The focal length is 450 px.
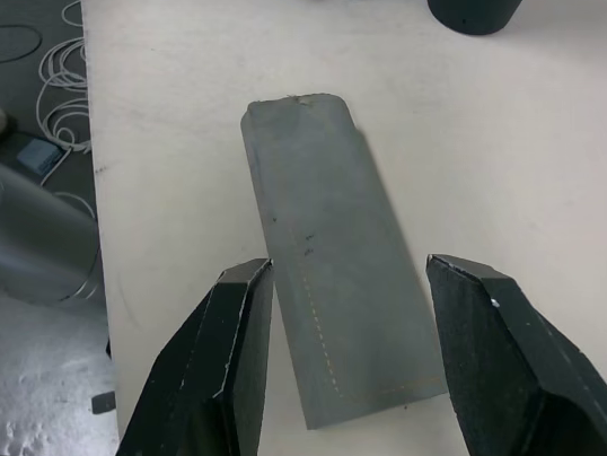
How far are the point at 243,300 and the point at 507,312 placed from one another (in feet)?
0.125

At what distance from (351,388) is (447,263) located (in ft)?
0.091

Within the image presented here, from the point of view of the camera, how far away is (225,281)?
0.070 m

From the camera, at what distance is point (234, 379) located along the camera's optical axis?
5.6 centimetres

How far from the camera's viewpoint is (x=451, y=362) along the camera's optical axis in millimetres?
72

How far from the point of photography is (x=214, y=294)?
68 mm

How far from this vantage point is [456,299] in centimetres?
7.3

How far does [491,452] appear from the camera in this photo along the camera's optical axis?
6.5 cm

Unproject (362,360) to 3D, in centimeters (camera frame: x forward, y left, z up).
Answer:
(6.9, -0.9, -2.0)

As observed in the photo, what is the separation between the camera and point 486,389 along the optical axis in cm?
6.6

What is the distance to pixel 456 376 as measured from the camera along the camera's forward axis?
0.232ft

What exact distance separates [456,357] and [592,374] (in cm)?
2.0

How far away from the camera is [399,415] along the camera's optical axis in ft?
0.226

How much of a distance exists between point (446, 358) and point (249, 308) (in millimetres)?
34

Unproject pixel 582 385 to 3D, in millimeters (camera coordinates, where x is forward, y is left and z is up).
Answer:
(54, -34, -19)

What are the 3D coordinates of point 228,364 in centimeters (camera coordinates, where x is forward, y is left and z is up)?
(5.7, 1.0, -1.8)
